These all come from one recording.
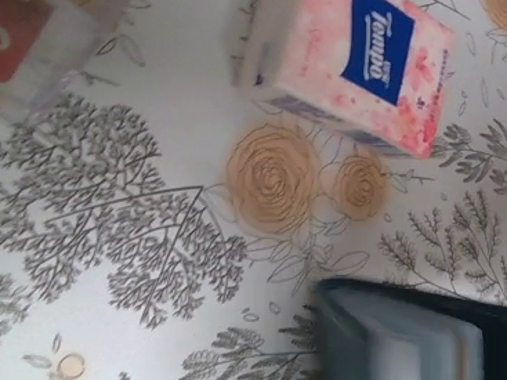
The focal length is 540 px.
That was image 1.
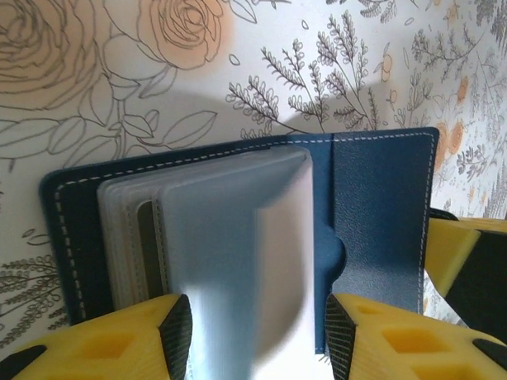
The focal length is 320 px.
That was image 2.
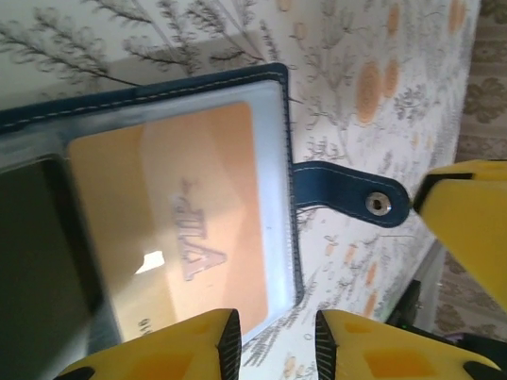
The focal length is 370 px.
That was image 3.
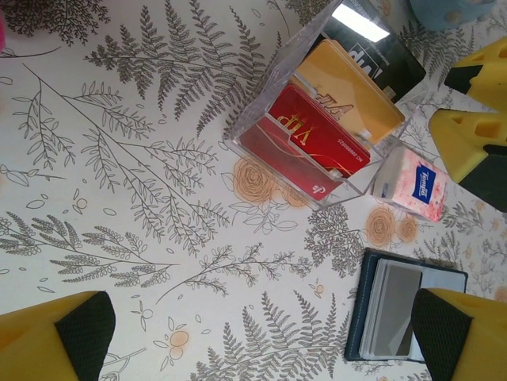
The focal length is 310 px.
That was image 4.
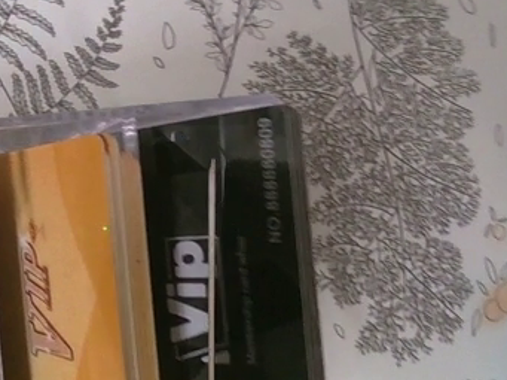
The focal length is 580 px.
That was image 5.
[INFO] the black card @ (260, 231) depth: 5.0 in
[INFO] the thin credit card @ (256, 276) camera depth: 5.1 in
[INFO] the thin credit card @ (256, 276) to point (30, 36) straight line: 4.2 in
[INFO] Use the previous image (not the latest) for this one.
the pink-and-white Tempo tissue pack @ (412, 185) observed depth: 11.3 in
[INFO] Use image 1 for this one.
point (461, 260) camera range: 9.9 in
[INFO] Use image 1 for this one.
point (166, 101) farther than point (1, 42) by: 1.6 in
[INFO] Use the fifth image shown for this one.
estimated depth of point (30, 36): 6.9 in
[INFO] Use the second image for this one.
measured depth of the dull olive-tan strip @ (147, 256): 3.2 in
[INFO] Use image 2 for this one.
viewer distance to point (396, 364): 2.2 in
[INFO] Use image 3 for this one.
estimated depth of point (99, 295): 3.7 in
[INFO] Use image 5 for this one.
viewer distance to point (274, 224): 5.0 in
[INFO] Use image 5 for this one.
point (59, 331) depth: 5.1 in
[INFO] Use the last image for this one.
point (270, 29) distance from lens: 7.8 in
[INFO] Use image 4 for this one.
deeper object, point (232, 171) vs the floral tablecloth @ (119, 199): Point (232, 171)
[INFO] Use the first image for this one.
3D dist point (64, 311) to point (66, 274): 0.4 in
